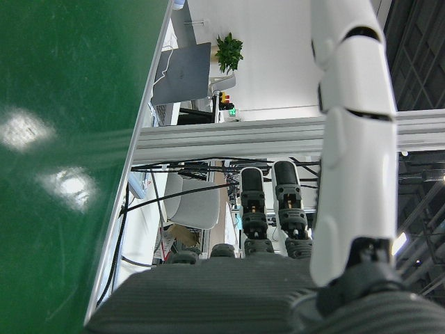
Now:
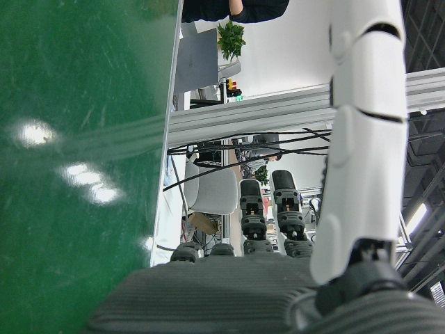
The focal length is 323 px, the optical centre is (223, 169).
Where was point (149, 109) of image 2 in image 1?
[111, 129]
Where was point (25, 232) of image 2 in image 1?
out of view
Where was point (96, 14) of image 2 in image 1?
[51, 26]
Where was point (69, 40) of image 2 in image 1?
[5, 55]
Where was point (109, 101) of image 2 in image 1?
[55, 123]
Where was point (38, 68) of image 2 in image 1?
out of view
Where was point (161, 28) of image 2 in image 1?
[139, 42]
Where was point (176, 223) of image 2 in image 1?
[151, 235]
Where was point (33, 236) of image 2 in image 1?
out of view
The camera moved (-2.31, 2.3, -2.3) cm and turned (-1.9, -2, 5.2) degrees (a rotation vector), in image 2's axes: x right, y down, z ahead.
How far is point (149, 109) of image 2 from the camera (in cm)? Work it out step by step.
Match in image 1: (111, 129)
Lens distortion: small
Corrected for the turn = (111, 129) rotated by (1.9, 2, -5.2) degrees = (119, 128)
Disparity in x = 119 - 149 = -30 px
Pixels from centre = 119 - 223 = -104 px
Depth = (focal length * move right - pixels from centre * move ahead) / disparity = (323 * (-2.31) - (-104) * (-2.3)) / (-30) = (-746.13 - 239.2) / (-30) = -985.33 / (-30) = 32.8 cm
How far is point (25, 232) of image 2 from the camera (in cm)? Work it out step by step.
Match in image 1: out of view, so can't triangulate
Depth ~ 15.0 cm
